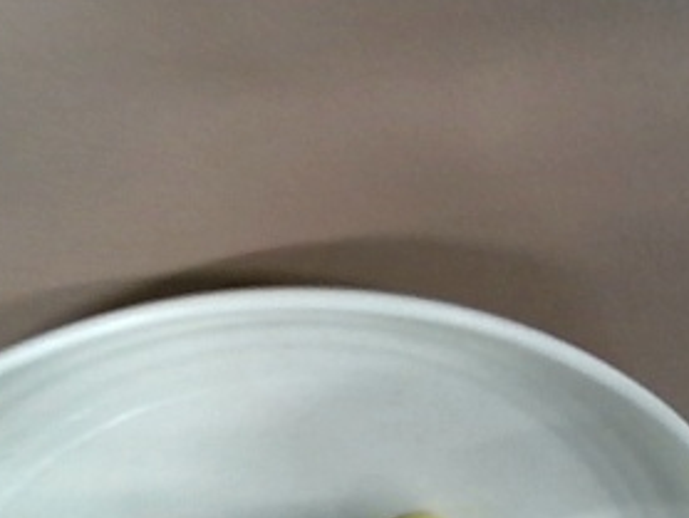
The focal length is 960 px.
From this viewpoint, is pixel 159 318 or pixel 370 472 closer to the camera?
pixel 159 318

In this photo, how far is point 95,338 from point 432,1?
0.077 metres

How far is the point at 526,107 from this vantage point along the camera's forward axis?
0.167m

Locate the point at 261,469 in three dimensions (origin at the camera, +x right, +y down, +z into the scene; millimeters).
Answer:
(-15, 40, 183)

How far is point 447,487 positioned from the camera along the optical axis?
187 mm

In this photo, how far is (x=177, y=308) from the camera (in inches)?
5.87

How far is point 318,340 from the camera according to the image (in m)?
0.166

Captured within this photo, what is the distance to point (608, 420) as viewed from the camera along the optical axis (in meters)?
0.172

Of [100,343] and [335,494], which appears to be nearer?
[100,343]

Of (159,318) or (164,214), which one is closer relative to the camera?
(159,318)

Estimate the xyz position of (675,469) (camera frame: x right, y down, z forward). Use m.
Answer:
(0.063, 0.040, 0.174)

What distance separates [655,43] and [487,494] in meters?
0.092

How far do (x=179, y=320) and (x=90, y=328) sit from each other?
0.048ft

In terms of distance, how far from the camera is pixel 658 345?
18.7 cm

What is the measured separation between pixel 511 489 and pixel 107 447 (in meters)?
0.077

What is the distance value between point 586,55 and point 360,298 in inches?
2.33

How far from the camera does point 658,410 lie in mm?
161

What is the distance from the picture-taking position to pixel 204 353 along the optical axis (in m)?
0.167

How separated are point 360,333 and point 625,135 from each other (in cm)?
6.0

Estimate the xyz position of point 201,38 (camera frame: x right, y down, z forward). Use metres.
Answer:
(-0.023, -0.035, 0.159)

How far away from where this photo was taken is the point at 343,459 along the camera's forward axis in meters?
0.183
